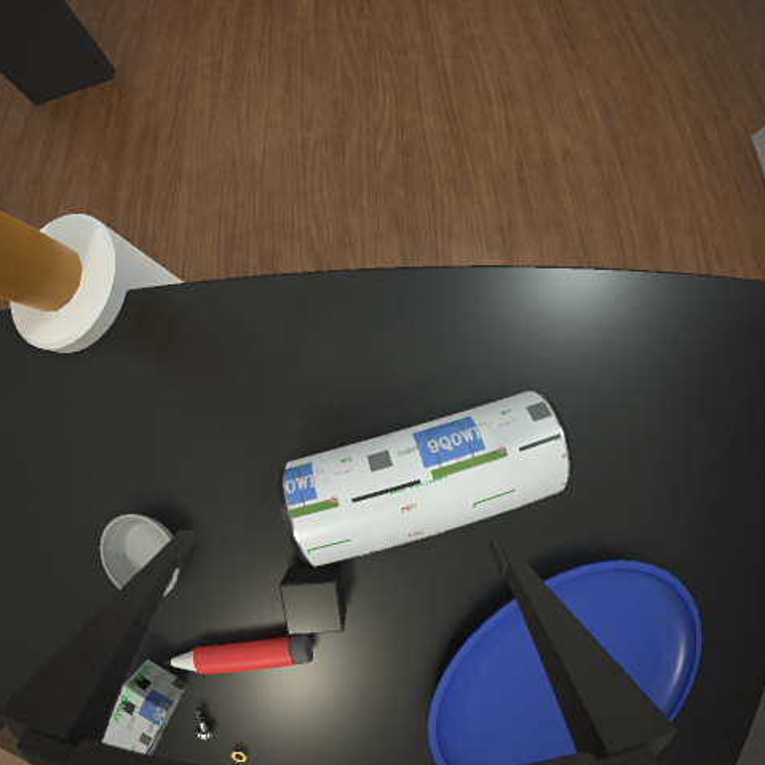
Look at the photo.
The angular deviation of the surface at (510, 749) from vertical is 90 degrees.
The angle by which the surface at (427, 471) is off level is 17 degrees.
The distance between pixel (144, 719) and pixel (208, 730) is 5 cm.
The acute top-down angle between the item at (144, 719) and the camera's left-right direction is 63 degrees.
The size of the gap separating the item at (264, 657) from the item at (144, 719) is 1 cm.
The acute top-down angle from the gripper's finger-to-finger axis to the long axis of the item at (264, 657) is 16 degrees.
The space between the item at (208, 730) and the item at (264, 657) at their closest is 3 cm.
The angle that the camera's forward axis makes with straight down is 4 degrees.
